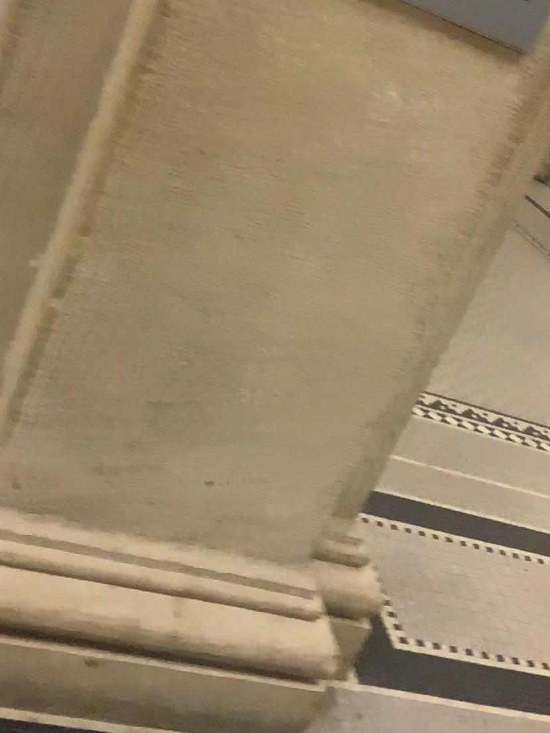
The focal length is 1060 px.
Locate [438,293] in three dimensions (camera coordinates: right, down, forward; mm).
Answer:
(251, -112, 1619)

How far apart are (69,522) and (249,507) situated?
10.9 inches

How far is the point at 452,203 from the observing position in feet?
4.96

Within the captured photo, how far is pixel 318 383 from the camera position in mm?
1613

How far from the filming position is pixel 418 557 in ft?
8.42

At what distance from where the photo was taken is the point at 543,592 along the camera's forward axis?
265 centimetres

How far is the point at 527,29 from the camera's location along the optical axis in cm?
139

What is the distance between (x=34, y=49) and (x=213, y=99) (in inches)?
11.3

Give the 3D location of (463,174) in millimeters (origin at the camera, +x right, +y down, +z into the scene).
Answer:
(268, -274, 1489)

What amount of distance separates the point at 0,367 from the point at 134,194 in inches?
14.9

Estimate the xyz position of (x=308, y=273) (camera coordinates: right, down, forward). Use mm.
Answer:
(49, -134, 1519)

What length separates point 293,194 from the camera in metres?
1.45

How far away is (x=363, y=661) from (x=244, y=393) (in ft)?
2.53

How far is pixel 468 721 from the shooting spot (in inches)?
82.0

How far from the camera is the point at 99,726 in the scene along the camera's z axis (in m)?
1.70

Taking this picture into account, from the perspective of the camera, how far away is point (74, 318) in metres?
1.49

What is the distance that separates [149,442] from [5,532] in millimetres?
247
